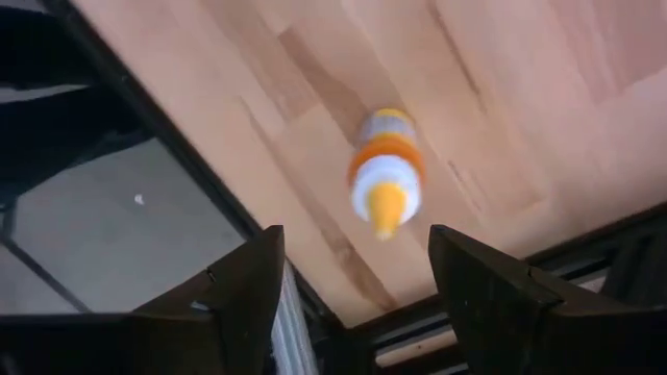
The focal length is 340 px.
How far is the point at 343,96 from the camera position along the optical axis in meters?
0.216

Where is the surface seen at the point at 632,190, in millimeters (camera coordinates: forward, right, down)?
(213, 190, 3)

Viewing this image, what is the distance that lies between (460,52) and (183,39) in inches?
6.73

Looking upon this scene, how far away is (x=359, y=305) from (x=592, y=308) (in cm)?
24.4

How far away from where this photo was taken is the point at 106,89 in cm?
23.8

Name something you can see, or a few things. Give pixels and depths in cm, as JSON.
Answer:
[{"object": "upright orange bottle", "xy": [384, 177], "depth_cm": 13.3}]

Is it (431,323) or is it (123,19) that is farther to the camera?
(431,323)

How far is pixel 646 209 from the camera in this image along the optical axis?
0.217 metres

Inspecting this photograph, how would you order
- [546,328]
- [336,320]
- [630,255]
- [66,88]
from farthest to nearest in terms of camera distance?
1. [336,320]
2. [66,88]
3. [630,255]
4. [546,328]

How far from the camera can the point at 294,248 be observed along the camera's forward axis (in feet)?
0.896

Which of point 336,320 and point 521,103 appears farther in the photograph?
point 336,320

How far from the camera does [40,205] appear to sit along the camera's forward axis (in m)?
0.329

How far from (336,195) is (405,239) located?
6.2 centimetres

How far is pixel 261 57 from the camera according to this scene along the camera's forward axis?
0.214m

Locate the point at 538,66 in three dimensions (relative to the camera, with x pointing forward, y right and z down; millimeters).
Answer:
(192, 118, -68)

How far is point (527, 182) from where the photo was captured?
0.221 metres

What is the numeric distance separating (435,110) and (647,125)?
0.122m

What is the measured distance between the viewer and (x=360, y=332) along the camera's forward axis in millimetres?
292
